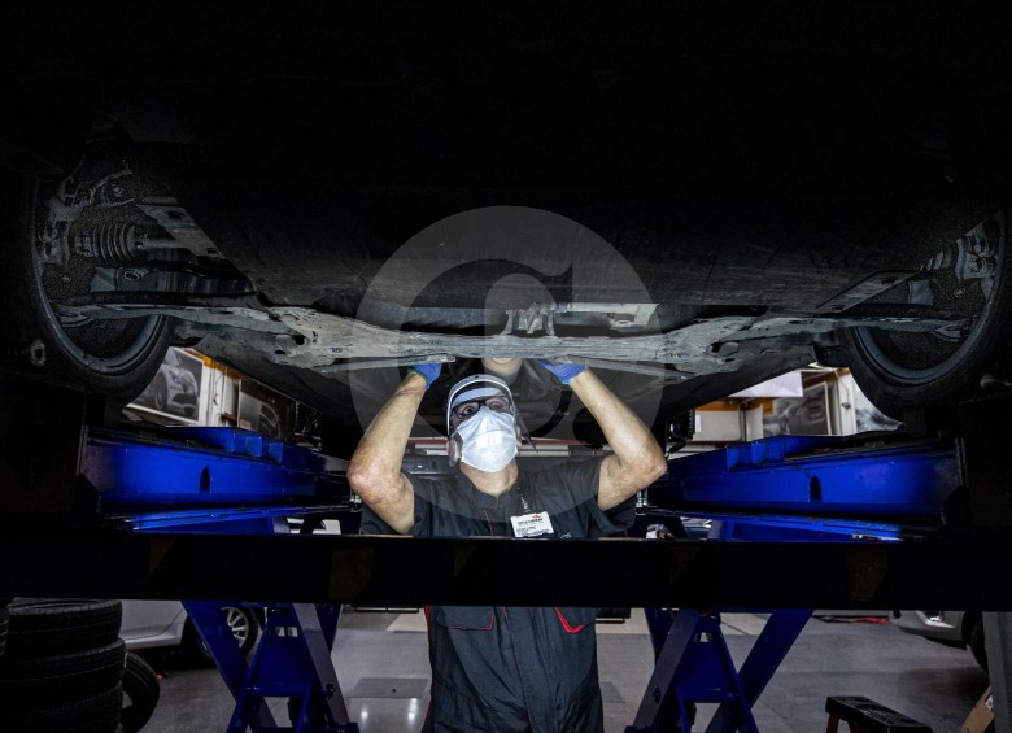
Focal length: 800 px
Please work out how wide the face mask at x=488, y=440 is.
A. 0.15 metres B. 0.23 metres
A
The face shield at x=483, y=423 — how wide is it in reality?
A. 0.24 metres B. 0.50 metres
A
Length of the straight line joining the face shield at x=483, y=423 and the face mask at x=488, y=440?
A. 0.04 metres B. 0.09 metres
A
